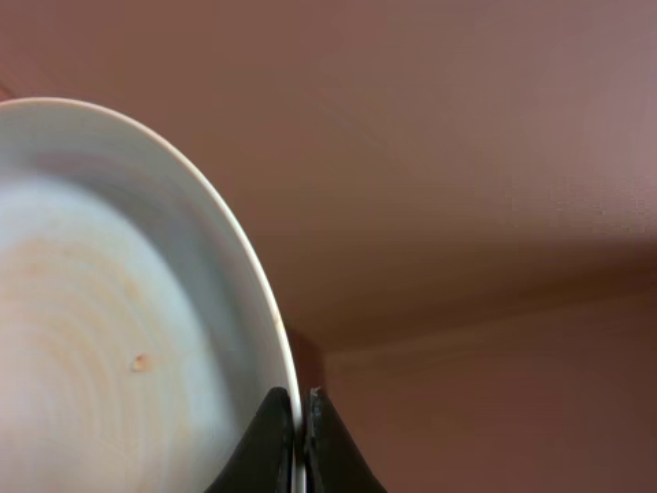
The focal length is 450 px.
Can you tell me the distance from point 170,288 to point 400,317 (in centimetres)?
67.2

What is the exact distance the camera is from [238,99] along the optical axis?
37.6 centimetres

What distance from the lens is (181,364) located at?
0.133 meters

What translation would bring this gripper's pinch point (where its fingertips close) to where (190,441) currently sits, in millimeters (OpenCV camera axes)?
(-34, 24, 35)

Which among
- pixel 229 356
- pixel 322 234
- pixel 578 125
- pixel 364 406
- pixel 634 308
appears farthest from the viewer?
pixel 364 406

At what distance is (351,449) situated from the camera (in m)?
0.066

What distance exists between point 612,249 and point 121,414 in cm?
68.7

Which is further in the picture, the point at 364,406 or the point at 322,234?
the point at 364,406

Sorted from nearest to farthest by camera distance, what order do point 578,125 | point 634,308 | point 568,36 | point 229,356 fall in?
point 229,356
point 568,36
point 578,125
point 634,308

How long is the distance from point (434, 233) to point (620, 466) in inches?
17.91

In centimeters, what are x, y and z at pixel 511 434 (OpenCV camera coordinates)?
(29.4, 30.5, 73.9)

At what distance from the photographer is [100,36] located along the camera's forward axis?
1.038 ft

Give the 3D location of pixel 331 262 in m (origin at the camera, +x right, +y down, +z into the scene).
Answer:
(0.003, 0.021, 0.609)

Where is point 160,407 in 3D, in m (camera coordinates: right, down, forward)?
(-0.051, 0.049, 0.132)

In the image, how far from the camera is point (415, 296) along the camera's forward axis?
2.350 feet

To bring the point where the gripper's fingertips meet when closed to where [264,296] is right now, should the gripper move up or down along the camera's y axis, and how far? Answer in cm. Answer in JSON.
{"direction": "up", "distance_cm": 2.0}

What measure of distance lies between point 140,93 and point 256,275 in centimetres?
30.2

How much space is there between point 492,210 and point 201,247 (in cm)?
47.0

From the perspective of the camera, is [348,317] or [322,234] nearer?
[322,234]

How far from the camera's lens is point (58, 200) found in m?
0.147

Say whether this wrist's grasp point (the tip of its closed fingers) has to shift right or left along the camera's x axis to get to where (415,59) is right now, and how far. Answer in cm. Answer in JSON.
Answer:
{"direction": "right", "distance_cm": 7.6}

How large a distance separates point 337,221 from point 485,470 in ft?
1.653

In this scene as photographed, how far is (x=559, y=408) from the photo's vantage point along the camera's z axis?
0.724m

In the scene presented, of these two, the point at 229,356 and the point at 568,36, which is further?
the point at 568,36

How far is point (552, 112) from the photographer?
0.420 metres

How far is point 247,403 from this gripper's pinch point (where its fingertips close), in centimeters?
3.8

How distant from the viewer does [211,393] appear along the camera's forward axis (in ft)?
0.428
